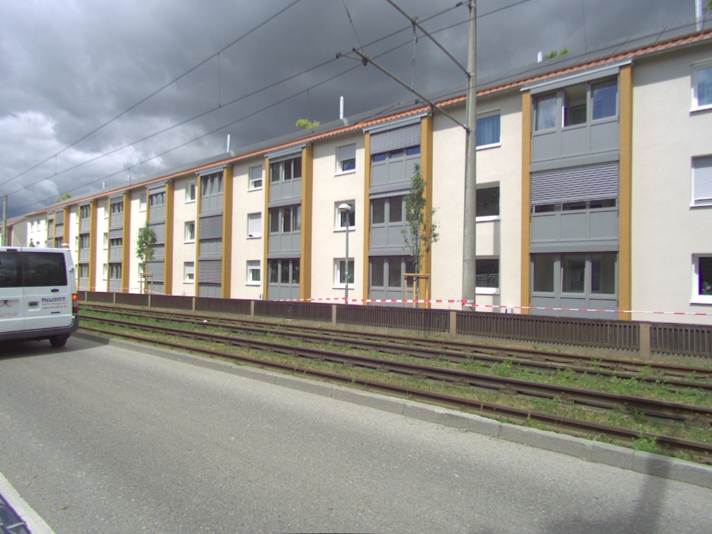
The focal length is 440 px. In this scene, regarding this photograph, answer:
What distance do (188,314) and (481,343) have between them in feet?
42.5

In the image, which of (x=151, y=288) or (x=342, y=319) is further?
(x=151, y=288)

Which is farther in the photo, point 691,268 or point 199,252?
point 199,252

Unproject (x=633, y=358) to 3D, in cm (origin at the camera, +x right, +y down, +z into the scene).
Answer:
(544, 176, 907)

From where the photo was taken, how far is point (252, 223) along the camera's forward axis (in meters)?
25.3

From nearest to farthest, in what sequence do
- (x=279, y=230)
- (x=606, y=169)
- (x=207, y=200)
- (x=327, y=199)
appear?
(x=606, y=169) → (x=327, y=199) → (x=279, y=230) → (x=207, y=200)

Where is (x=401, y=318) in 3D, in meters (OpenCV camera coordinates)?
(1.22, 1.38, 12.33)

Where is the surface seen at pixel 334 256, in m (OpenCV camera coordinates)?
(-1.05, -0.46, 21.13)

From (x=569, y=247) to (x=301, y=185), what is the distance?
12.5 m

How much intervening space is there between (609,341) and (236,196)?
21436mm

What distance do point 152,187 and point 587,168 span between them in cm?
2835

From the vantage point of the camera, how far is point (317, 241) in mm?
21853

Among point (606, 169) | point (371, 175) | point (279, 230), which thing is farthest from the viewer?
point (279, 230)

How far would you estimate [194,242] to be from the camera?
94.3 feet

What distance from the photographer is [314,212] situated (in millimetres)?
22008

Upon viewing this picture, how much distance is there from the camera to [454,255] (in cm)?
1738

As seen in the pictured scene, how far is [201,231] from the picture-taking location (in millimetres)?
27645

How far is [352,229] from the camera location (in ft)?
68.6

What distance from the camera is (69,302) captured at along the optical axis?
8.12 m

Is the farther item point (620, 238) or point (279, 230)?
point (279, 230)

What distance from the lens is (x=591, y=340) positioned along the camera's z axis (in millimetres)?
9560

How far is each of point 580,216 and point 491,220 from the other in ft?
9.89

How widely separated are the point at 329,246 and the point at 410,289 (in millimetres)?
5078
